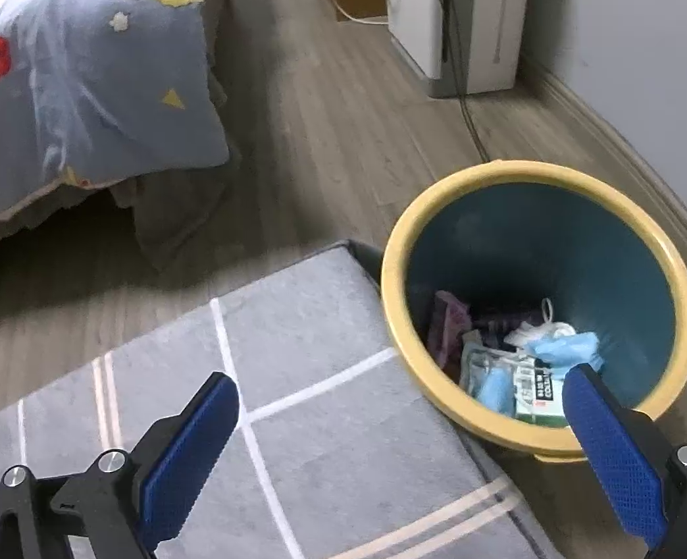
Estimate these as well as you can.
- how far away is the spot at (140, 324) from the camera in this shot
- about 0.626 meters
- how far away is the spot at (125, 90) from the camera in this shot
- about 0.453 meters
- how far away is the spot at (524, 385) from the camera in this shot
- about 0.396 meters
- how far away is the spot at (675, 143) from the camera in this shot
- about 0.499 meters
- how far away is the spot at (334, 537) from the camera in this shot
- about 0.227 meters
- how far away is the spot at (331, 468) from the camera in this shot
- about 0.254 meters
